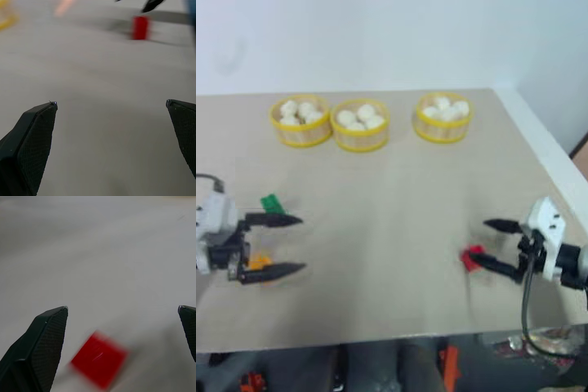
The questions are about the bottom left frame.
Is the red cube seen at <98, 359>'s width bigger than 0.013 m? True or false? True.
